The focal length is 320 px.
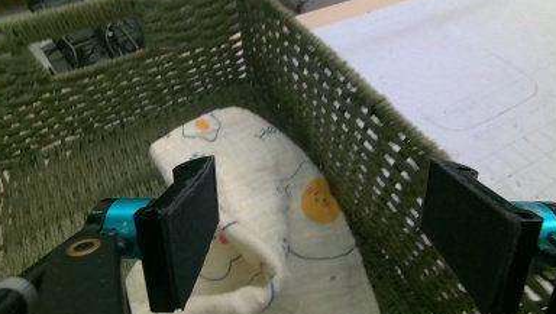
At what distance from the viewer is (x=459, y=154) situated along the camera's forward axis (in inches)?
10.98

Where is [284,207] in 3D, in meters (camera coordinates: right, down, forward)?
(0.005, 0.035, 0.220)

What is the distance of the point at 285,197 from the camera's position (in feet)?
0.75

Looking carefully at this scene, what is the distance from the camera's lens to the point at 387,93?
33.4 centimetres

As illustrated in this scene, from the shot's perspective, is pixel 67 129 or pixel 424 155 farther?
pixel 67 129

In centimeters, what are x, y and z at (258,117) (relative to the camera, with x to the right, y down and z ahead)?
(-1.5, -3.0, 24.6)

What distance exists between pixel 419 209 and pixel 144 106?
263 mm

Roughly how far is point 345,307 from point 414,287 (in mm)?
46

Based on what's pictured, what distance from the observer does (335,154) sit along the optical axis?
22.1 centimetres

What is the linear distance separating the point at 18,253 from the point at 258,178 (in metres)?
0.19

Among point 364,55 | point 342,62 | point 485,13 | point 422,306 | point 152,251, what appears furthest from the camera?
point 485,13

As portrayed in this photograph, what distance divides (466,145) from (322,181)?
149 mm

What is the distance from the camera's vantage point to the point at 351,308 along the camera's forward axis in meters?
0.20

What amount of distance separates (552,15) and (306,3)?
1493 millimetres

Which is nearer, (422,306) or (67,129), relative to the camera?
(422,306)

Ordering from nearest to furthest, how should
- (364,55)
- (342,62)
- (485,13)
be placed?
1. (342,62)
2. (364,55)
3. (485,13)

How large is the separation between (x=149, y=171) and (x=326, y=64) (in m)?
0.18

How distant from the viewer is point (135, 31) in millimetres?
1377

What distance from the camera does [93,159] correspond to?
0.934ft

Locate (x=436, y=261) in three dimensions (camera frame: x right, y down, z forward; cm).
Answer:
(8.4, 5.5, 16.2)

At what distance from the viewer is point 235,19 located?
292 mm

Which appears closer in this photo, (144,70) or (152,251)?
(152,251)

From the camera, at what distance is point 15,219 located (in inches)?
10.08
